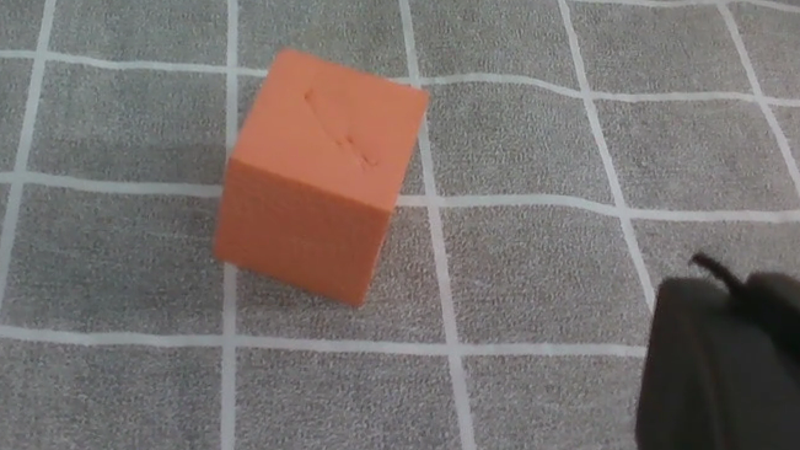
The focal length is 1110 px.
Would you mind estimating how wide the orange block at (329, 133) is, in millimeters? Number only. 34
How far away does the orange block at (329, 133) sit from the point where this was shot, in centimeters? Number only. 23.1
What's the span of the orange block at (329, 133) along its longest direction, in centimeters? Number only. 4.8
